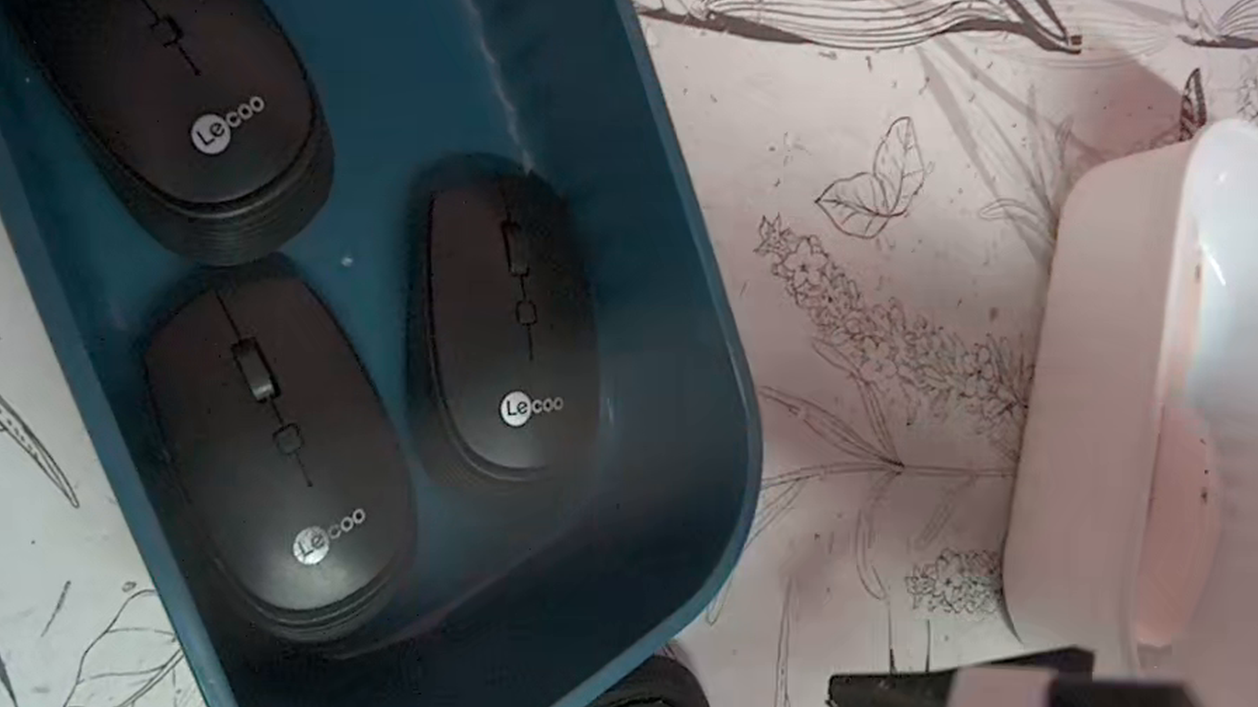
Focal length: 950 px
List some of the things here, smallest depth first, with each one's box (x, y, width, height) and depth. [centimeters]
- black computer mouse: [145, 262, 271, 382], 24.8 cm
- black computer mouse: [411, 173, 190, 310], 28.1 cm

